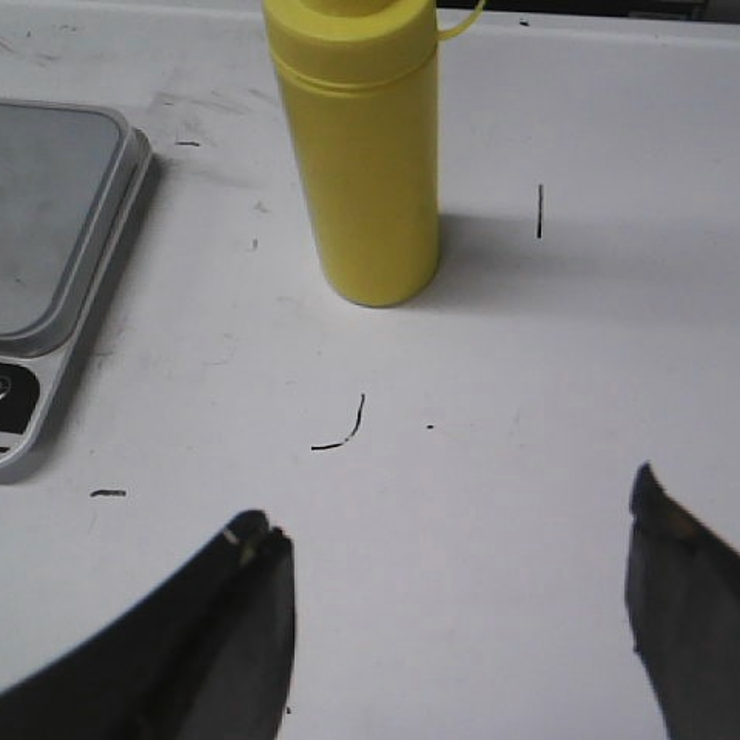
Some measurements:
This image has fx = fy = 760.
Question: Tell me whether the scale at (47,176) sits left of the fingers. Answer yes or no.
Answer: yes

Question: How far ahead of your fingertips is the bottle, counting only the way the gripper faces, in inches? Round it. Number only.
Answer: 7

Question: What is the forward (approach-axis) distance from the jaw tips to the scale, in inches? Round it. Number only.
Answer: 11

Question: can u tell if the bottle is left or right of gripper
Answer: left

